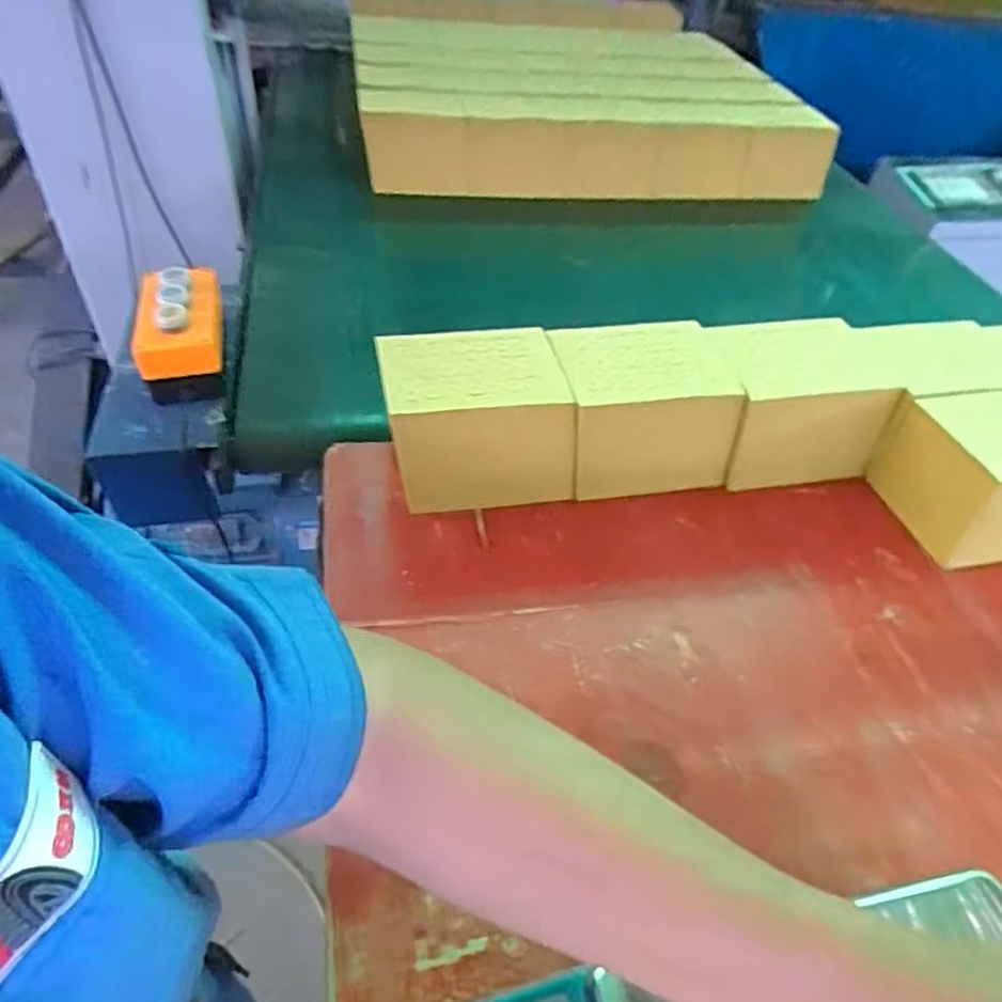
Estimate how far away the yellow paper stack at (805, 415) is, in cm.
71.6
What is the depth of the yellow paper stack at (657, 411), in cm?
69.1
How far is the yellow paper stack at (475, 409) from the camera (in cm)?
66.4
